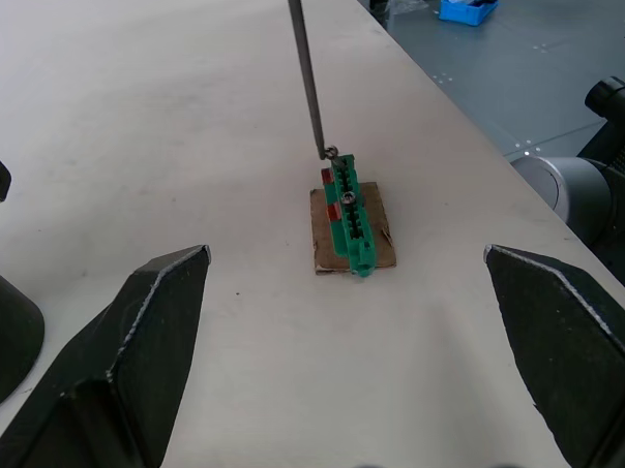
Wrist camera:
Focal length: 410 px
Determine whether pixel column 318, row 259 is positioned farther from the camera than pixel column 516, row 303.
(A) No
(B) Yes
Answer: (B) Yes
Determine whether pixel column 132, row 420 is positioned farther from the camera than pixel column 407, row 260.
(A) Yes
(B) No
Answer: (B) No
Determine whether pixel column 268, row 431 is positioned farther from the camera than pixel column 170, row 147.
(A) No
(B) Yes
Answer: (A) No
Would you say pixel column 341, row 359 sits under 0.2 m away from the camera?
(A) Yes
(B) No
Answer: (A) Yes
